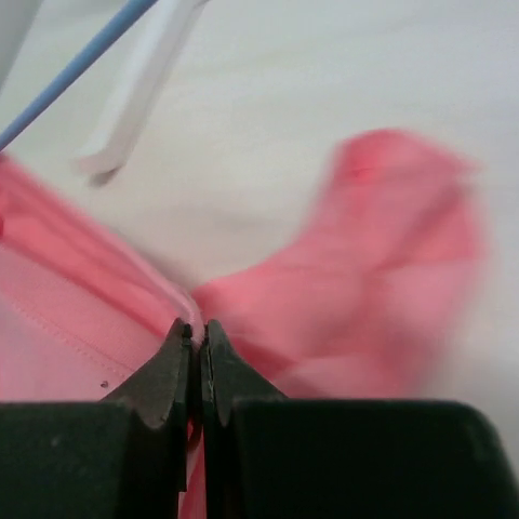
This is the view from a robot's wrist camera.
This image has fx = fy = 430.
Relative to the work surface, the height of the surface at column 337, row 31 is 0.0 centimeters.
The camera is 17.4 centimeters above the work surface.
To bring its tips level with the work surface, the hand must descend 6.2 centimeters.
